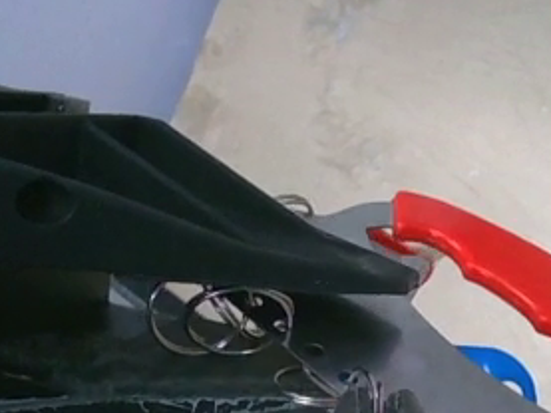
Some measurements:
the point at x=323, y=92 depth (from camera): 0.629 m.
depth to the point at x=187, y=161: 0.197 m.
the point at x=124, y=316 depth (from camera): 0.184 m.
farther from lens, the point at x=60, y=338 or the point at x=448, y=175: The point at x=448, y=175.
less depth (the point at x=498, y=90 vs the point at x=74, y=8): The point at x=498, y=90.
